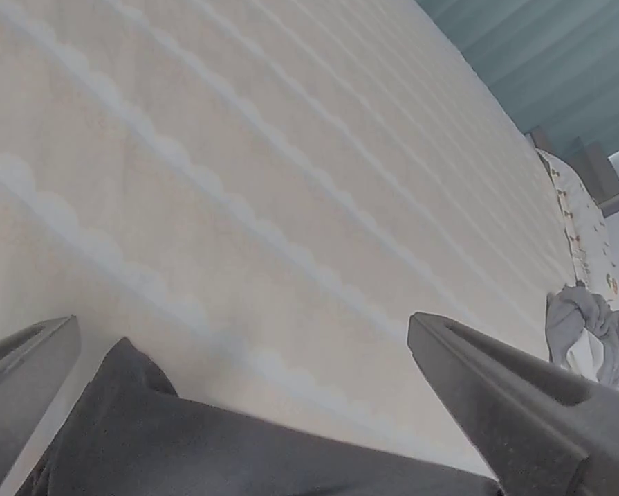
the spot at (545, 107) camera range	139.4 centimetres
the spot at (555, 41) camera depth	114.6 centimetres
distance from the spot at (545, 107) to the spot at (555, 41)	31.4 centimetres
the spot at (564, 208) camera range	113.6 centimetres
